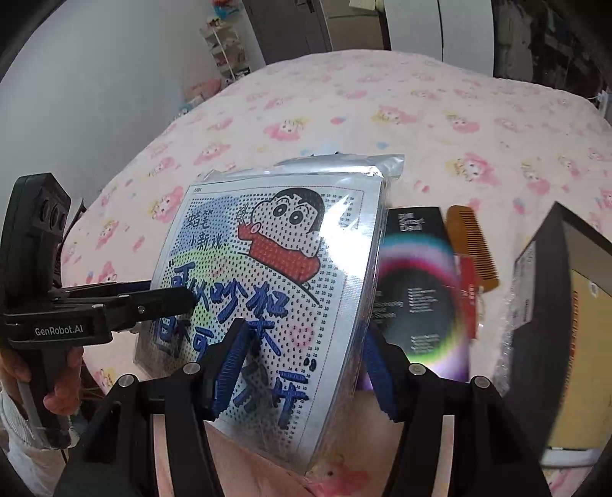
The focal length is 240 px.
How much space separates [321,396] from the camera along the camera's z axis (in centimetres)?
9.4

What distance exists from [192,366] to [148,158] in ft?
2.411

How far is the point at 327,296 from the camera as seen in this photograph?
10.7 centimetres

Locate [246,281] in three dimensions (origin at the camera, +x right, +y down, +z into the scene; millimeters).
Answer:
(-31, 11, 127)

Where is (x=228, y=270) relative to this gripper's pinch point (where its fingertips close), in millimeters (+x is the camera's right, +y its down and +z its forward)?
(-45, -31, 6)

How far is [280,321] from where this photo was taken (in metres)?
0.112

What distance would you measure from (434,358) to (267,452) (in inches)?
5.44

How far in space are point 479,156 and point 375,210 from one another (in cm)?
36.1

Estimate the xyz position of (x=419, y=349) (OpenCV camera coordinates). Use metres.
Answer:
(0.092, 0.070, 0.162)

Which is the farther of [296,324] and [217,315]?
[217,315]

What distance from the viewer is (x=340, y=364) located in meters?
0.096

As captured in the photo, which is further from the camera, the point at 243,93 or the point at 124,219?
the point at 243,93

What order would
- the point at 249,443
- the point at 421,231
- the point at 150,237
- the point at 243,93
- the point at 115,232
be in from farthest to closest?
1. the point at 243,93
2. the point at 115,232
3. the point at 150,237
4. the point at 421,231
5. the point at 249,443

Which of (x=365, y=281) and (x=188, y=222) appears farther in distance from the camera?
(x=188, y=222)

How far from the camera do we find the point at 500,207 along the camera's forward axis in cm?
24.0

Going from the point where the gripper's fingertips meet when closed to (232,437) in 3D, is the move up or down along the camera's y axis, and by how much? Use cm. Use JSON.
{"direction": "down", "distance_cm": 6.4}

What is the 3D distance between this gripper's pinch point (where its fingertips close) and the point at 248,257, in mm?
50

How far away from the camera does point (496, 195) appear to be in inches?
9.82

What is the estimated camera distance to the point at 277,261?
123 millimetres

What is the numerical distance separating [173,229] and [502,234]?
37.0 cm

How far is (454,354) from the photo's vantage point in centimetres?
14.9

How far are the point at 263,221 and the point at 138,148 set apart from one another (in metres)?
2.119

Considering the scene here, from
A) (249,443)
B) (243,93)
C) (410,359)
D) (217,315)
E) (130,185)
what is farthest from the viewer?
(243,93)

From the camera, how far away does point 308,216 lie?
0.123 m

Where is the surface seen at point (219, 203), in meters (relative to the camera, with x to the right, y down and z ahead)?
(-0.060, -0.041, 0.158)

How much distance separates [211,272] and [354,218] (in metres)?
0.092

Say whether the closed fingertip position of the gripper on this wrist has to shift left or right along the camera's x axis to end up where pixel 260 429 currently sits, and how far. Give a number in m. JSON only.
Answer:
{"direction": "left", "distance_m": 0.023}
